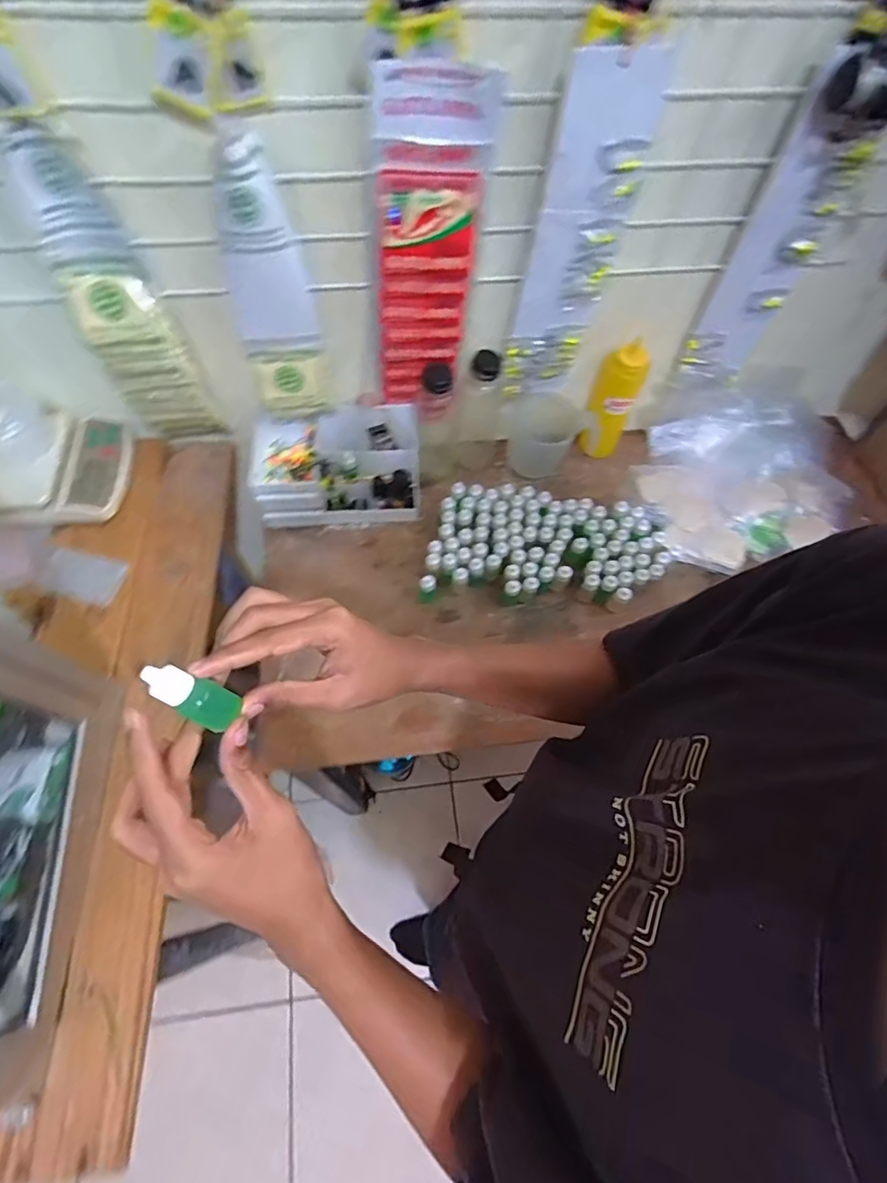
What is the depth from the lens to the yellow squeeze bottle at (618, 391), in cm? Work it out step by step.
Opposite edges: (638, 339), (587, 456)
Actual span parallel to the image plane: about 19.1 cm
Span in pixels = sqrt((638 - 587)^2 + (456 - 339)^2) = 128 px
Focal length: about 550 px
Depth = focal length * actual span / span in pixels = 550 * 19.1 / 128 = 82.1 cm
